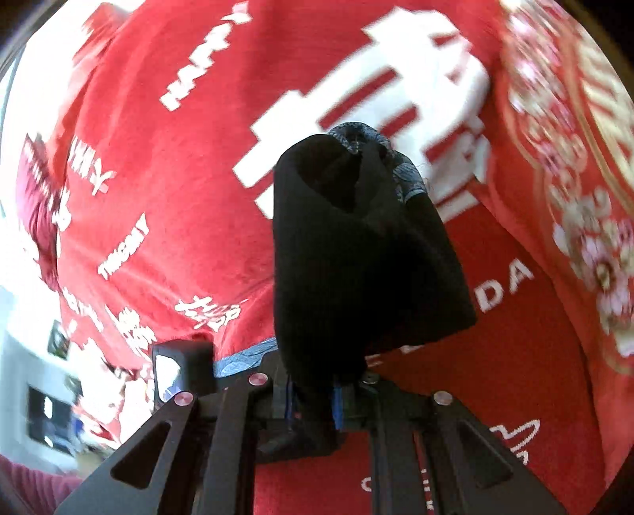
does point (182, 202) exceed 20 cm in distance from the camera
Yep.
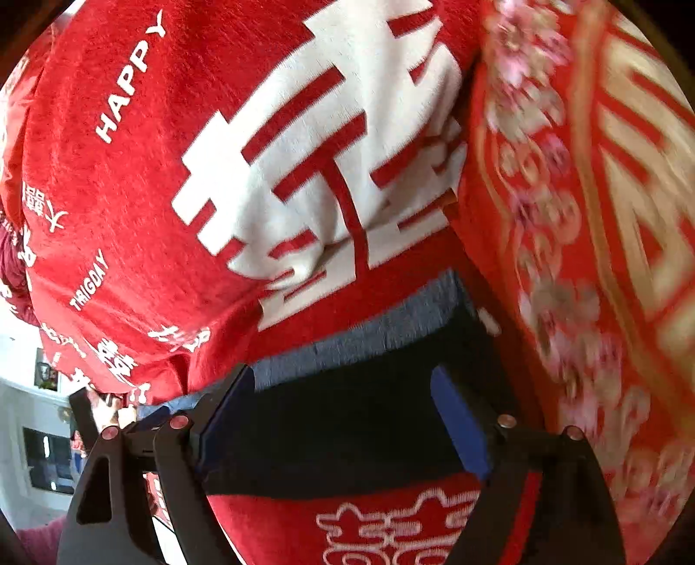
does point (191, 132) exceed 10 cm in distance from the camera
Yep.
